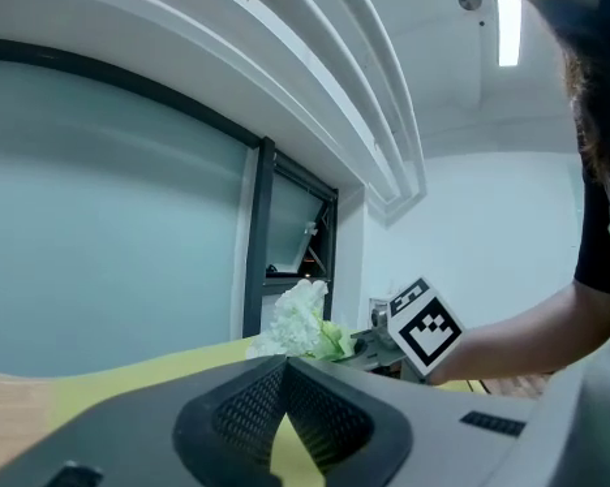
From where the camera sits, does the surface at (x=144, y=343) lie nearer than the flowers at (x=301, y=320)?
No

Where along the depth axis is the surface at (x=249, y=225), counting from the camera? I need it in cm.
106.3 centimetres

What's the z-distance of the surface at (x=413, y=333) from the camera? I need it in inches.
6.6 inches

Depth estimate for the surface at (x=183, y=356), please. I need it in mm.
443 millimetres

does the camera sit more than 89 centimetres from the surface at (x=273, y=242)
Yes

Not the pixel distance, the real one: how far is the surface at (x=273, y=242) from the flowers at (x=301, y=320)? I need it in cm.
129.1 centimetres

